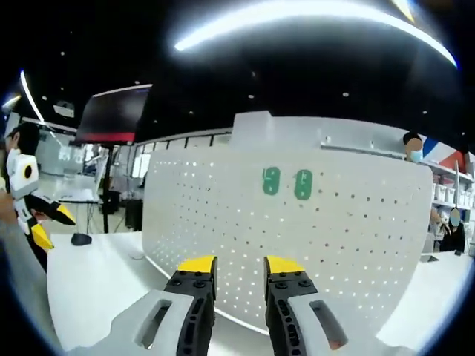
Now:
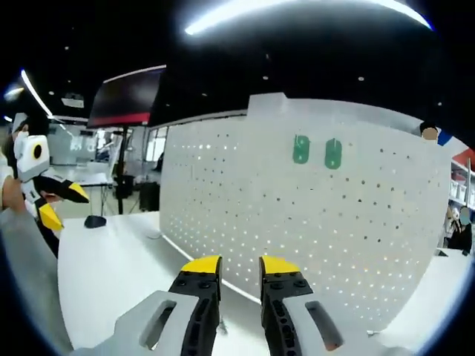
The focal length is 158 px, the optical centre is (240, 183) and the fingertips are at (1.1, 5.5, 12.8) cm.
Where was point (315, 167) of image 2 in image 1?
[286, 198]
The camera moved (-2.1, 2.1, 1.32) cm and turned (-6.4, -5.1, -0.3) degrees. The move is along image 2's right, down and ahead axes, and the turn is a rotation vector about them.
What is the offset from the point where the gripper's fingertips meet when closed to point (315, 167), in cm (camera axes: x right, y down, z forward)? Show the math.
Match in image 1: (286, 198)
Lens distortion: too large to triangulate
Depth ≈ 21.7 cm
Right of the camera ≈ 11.2 cm
Down from the camera ≈ -2.4 cm
From the fingertips = (right, down, depth) - fingertips = (11.2, -2.4, 21.7) - (1.1, 5.5, 12.8) = (10.1, -7.9, 8.9) cm
Would the fingertips close on that exact spot? no
